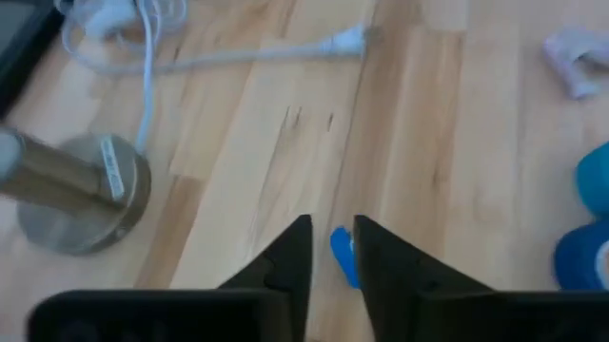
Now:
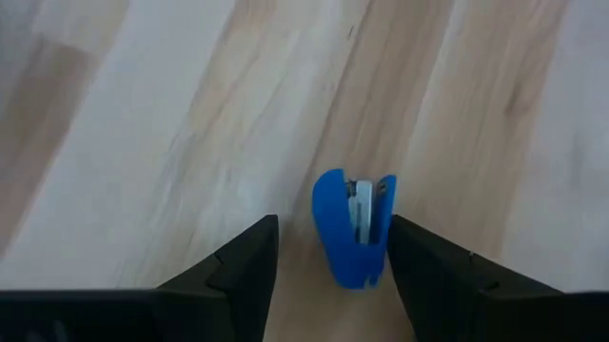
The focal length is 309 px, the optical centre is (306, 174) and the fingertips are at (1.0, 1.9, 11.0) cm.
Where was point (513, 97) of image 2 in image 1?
[435, 171]
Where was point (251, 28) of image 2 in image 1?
[288, 151]
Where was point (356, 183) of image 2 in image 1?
[351, 232]
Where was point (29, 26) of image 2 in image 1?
[168, 169]
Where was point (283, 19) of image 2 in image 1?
[304, 145]
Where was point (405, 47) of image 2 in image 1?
[372, 151]
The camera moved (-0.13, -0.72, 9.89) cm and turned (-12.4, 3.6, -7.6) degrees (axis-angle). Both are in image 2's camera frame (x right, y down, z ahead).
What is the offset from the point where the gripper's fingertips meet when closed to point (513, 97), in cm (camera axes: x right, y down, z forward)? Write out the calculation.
Match in image 1: (435, 171)
Lens distortion: small
Corrected for the turn = (435, 171) rotated by (12.4, -3.6, 7.6) degrees = (419, 120)
Shift in x = 419 − 513 = -94 px
Pixels from centre = 419 − 306 = 113 px
Depth = (focal length × move right − pixels from centre × move ahead) ÷ shift = (309 × (-0.13) − 113 × 9.89) ÷ (-94) = (-40.17 − 1117.57) ÷ (-94) = -1157.74 ÷ (-94) = 12.3 cm
Right of the camera = (x − centre x) × depth ÷ focal length = (513 − 306) × 12.3 ÷ 309 = 8.2 cm
Down from the camera = (y − centre y) × depth ÷ focal length = (97 − 174) × 12.3 ÷ 309 = -3.1 cm
From the fingertips = (right, down, depth) − fingertips = (8.2, -3.1, 12.3) − (1.0, 1.9, 11.0) = (7.2, -5.0, 1.3) cm
Between the fingers? no
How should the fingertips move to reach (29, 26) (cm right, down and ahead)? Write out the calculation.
Match in image 1: (168, 169)
Lens distortion: small
Corrected for the turn = (168, 169) rotated by (12.4, -3.6, 7.6) degrees = (145, 79)
Shift in x = 145 − 29 = 116 px
Pixels from centre = 145 − 306 = -161 px
Depth = (focal length × move right − pixels from centre × move ahead) ÷ shift = (309 × (-0.13) − (-161) × 9.89) ÷ 116 = (-40.17 − (-1592.29)) ÷ 116 = 1552.12 ÷ 116 = 13.4 cm
Right of the camera = (x − centre x) × depth ÷ focal length = (29 − 306) × 13.4 ÷ 309 = -12.0 cm
Down from the camera = (y − centre y) × depth ÷ focal length = (26 − 174) × 13.4 ÷ 309 = -6.4 cm
From the fingertips = (right, down, depth) − fingertips = (-12.0, -6.4, 13.4) − (1.0, 1.9, 11.0) = (-13.0, -8.3, 2.4) cm
Between the fingers? no
